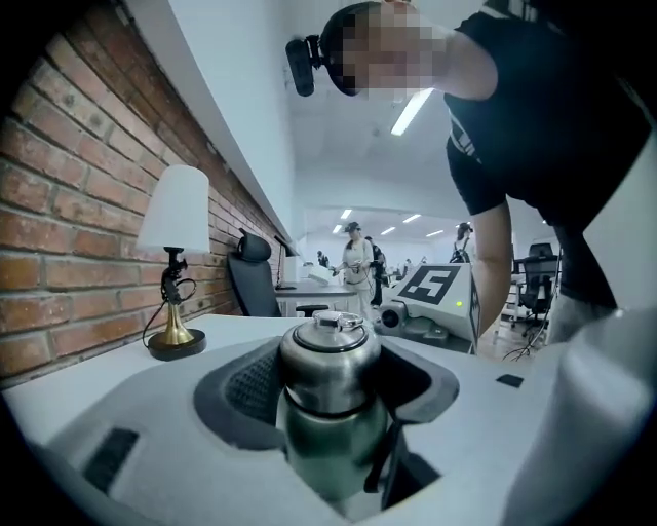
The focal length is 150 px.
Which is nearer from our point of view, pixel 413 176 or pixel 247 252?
pixel 247 252

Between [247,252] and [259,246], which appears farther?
[259,246]

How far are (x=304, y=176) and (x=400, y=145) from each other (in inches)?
78.58

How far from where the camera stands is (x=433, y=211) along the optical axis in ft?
10.126

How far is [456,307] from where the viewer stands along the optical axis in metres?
0.103

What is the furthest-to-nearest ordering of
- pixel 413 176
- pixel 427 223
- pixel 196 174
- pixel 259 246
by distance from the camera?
1. pixel 427 223
2. pixel 413 176
3. pixel 259 246
4. pixel 196 174

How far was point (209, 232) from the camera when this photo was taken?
0.580 metres

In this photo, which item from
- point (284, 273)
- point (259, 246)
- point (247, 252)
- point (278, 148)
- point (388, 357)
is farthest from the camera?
point (284, 273)

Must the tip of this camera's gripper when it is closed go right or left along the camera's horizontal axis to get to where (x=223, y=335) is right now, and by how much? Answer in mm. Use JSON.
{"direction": "left", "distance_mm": 294}

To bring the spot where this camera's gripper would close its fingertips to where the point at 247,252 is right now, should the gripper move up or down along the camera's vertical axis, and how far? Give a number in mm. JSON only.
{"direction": "up", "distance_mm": 104}

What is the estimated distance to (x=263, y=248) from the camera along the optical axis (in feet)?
3.066

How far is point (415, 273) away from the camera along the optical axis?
0.173m

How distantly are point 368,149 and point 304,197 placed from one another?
157.5cm

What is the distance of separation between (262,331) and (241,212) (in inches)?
32.18

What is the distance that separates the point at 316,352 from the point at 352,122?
2.872 m

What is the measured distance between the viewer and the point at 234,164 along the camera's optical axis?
615mm

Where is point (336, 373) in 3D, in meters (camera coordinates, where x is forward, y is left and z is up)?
(0.076, -0.004, -0.064)

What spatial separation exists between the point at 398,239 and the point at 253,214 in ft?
15.671

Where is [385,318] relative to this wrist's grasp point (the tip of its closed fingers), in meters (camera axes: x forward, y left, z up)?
(0.042, -0.053, -0.007)

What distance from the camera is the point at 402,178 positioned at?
295.0 cm

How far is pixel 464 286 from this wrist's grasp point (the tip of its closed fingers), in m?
0.119

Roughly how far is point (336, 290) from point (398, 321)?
4.060 ft

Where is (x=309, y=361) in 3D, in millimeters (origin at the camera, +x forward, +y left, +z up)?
(80, 11, -58)

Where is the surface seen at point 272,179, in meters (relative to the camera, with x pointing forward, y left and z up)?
(1.135, 0.457, 0.678)

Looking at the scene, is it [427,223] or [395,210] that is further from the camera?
[427,223]

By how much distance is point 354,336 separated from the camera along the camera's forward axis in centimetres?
9.1

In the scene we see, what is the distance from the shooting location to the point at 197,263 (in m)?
0.500
